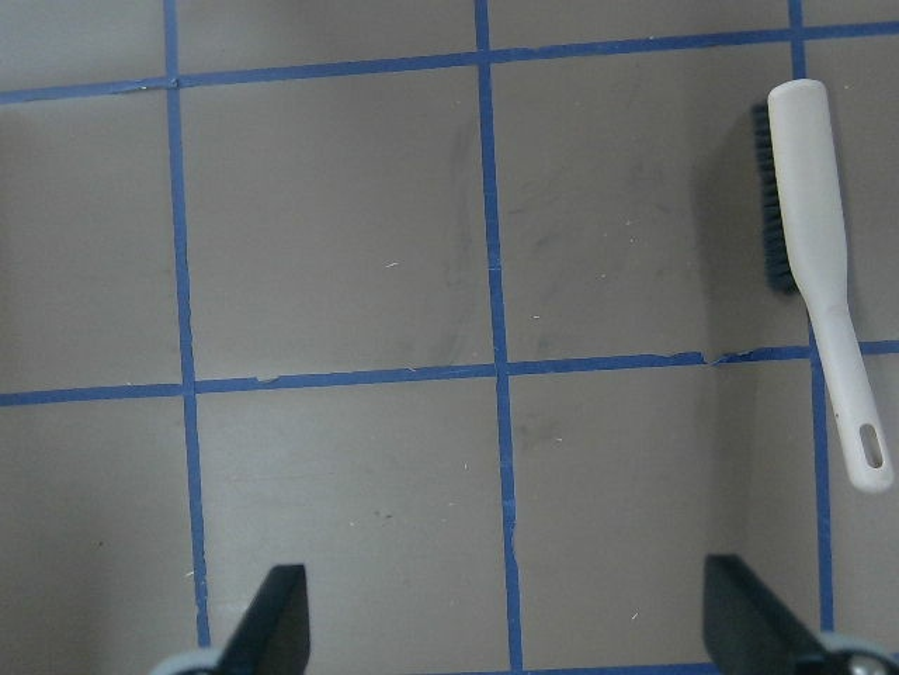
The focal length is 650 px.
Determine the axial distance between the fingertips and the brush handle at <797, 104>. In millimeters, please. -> Approximately 296 mm
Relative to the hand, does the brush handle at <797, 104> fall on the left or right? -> Right
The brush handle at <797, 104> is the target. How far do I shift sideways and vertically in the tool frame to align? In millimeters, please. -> 215 mm right and 185 mm up
